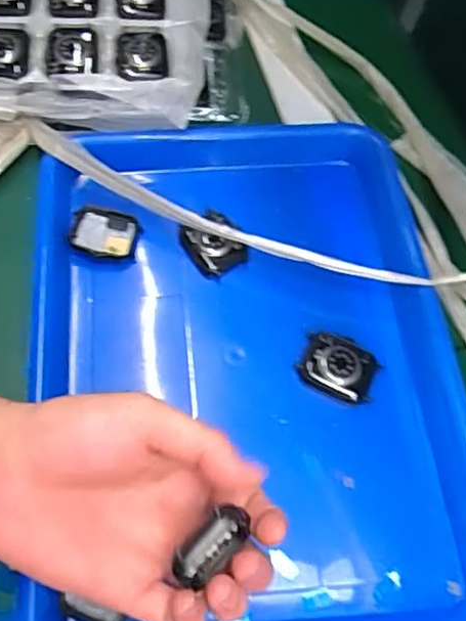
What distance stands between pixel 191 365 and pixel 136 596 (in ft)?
0.508

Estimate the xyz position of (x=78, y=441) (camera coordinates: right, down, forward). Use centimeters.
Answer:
(-6.5, 5.4, 26.7)

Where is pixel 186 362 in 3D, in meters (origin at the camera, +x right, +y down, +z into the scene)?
(-0.030, 0.032, 0.410)

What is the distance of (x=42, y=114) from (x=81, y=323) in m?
0.155

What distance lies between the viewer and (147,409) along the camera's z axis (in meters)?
0.270

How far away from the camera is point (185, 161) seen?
1.519 ft

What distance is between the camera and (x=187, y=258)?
0.433 metres

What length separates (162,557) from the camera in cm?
29.2

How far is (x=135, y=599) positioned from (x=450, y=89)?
1173 mm

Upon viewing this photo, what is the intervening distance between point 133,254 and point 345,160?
0.568ft

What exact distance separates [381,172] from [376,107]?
0.096 meters

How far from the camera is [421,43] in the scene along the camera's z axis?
114.8 cm

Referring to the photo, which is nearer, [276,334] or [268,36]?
[276,334]

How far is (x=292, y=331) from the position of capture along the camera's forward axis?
416 millimetres

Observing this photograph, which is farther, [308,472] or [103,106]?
[103,106]

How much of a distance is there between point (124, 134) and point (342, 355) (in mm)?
214

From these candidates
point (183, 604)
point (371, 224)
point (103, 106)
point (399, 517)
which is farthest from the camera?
point (371, 224)

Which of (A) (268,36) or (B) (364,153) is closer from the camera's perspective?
(B) (364,153)

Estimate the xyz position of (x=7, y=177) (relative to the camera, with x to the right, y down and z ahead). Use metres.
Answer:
(-0.164, -0.097, 0.445)

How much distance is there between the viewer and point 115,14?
445 millimetres

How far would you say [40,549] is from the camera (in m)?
0.267

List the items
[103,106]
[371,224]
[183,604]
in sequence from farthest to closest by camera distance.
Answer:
1. [371,224]
2. [103,106]
3. [183,604]

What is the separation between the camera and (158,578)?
0.951ft
